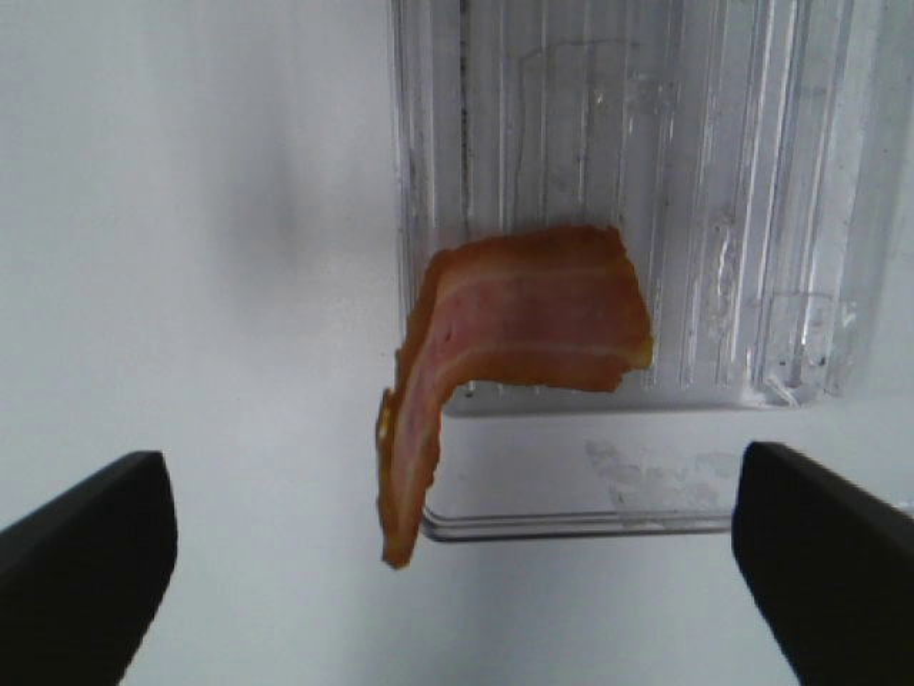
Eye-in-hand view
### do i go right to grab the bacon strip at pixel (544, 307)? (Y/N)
Y

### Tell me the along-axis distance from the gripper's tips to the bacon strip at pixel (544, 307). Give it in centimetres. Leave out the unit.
8.7

